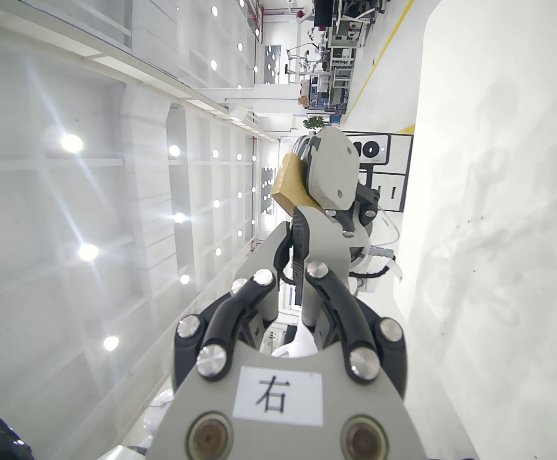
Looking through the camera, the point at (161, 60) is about 133.9 inches away.
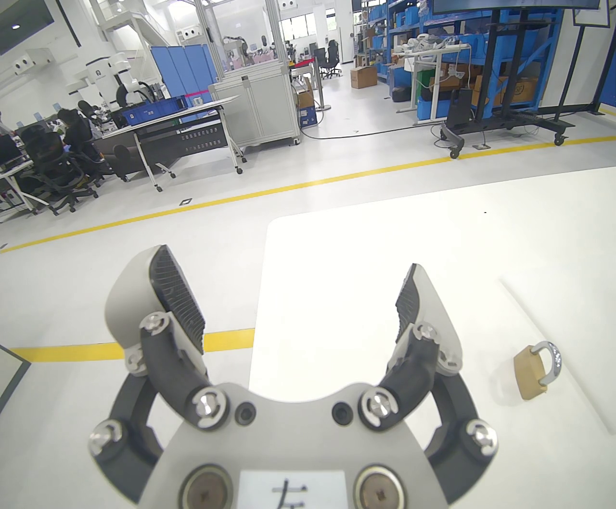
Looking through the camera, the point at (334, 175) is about 85.3 inches away.
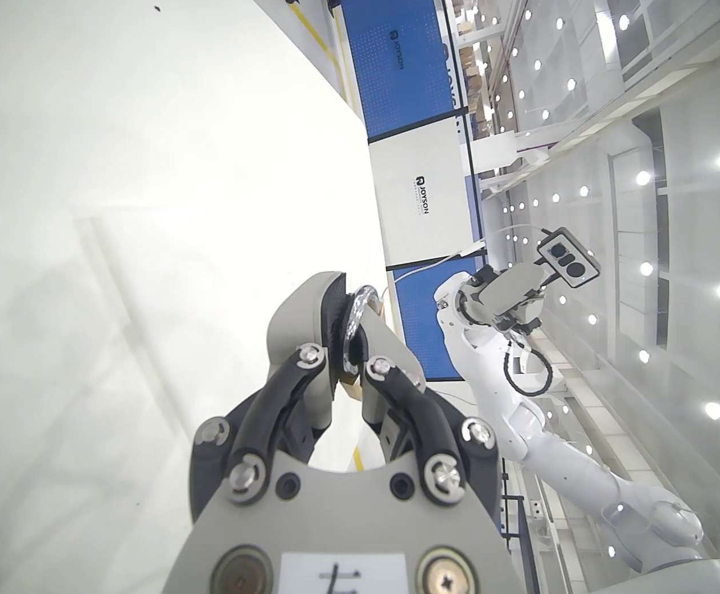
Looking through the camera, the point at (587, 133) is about 183.0 inches away.
